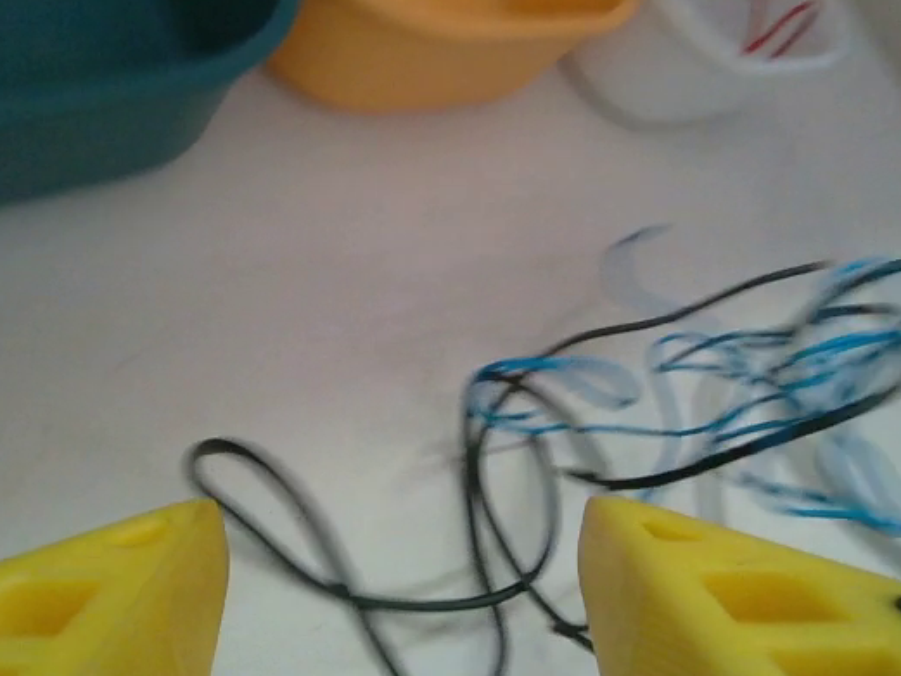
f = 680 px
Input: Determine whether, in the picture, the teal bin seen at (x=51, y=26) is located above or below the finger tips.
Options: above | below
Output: above
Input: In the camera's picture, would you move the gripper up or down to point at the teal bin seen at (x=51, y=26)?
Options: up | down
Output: up
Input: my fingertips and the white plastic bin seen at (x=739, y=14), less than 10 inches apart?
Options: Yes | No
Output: No
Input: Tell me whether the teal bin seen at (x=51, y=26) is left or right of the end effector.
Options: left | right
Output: left
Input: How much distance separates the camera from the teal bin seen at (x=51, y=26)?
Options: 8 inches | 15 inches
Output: 8 inches
